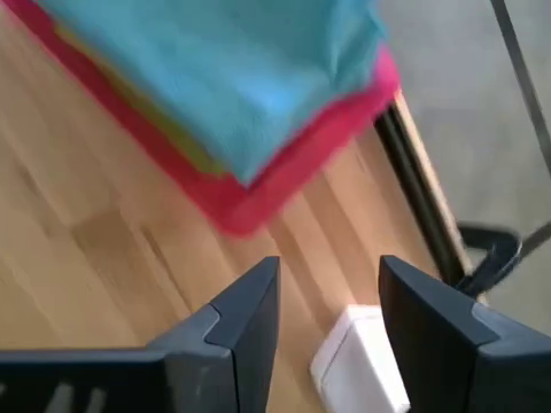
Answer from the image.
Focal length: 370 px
For the fingers to point straight at the teal towel located at (242, 64), how much horizontal and vertical travel is needed (metres)? Answer: Left: 0.044 m / up: 0.058 m
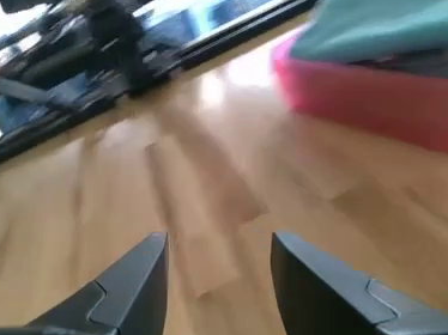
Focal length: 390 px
For the fingers to point straight at the teal towel located at (405, 7), how much horizontal and vertical travel is needed (metres)? Answer: Right: 0.184 m / up: 0.080 m
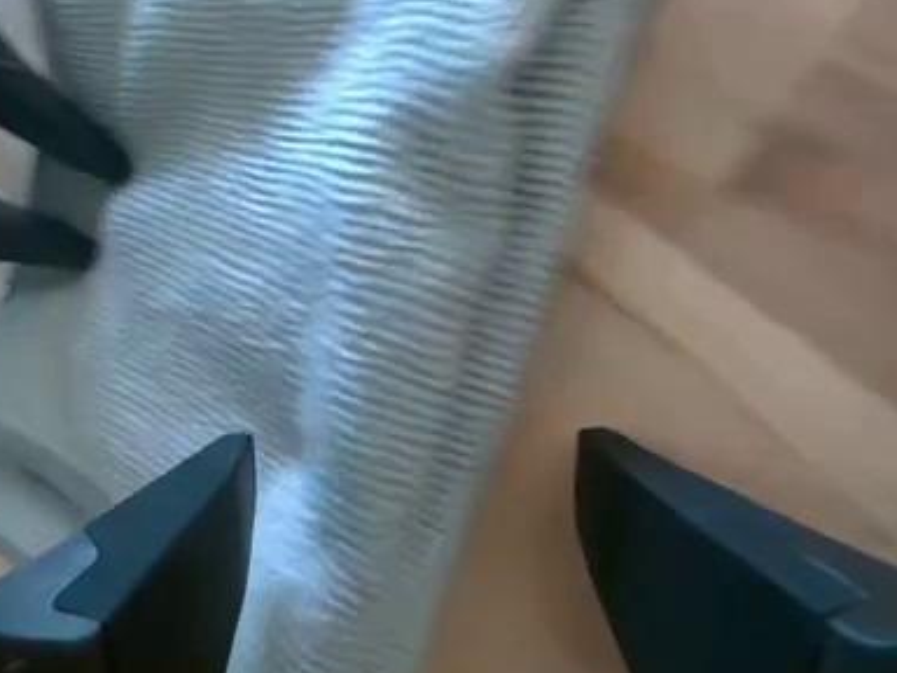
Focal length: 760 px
For the fingers to point straight at the grey cloth located at (346, 66), how much horizontal and vertical travel is needed (metres)? Answer: Left: 0.010 m / up: 0.053 m
